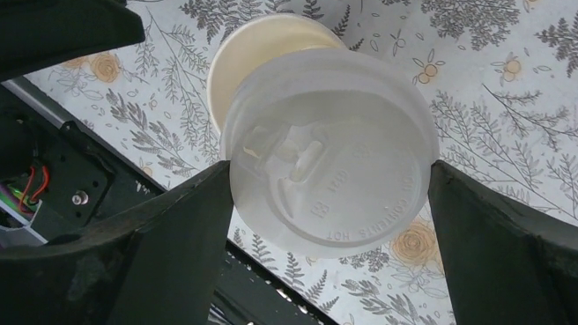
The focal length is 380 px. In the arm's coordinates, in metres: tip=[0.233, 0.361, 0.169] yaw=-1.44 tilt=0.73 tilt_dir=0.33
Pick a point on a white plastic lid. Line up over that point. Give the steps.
White plastic lid: pixel (330, 139)
Where the gripper would land: (331, 164)
Gap right in the image ≈ 0.002 m
Gap up in the image ≈ 0.013 m
Image right, in the arm's axes = (cos(yaw), sin(yaw)) = (cos(-1.44), sin(-1.44)) = (0.130, -0.991)
Image up, in the arm's axes = (-sin(yaw), cos(yaw)) = (0.991, 0.130)
Move = gap right × image right + gap up × image up = 0.002 × (0.130, -0.991) + 0.013 × (0.991, 0.130) = (0.013, 0.000) m
Target = tip + move = (0.233, 0.361) + (0.013, 0.000) = (0.246, 0.361) m
Distance to move = √(0.013² + 0.000²) = 0.013 m
Lined up before the move (within 0.02 m)? 0.013 < 0.02, so yes
